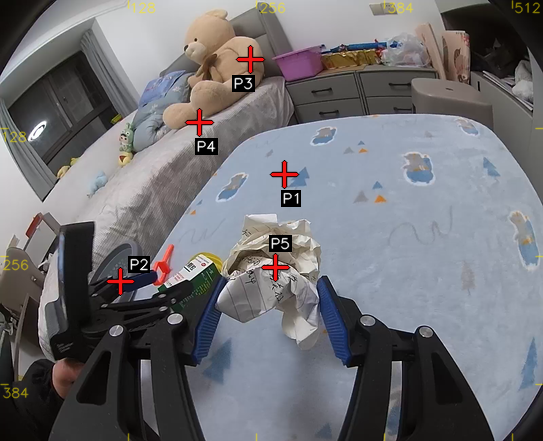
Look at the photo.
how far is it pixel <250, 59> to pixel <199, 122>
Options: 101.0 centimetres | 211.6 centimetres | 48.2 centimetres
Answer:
48.2 centimetres
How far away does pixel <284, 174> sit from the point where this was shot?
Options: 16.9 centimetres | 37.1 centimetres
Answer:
37.1 centimetres
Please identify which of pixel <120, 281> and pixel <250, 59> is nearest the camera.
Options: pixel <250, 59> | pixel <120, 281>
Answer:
pixel <120, 281>
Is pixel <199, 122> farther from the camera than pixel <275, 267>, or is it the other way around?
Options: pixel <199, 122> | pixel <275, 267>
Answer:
pixel <199, 122>
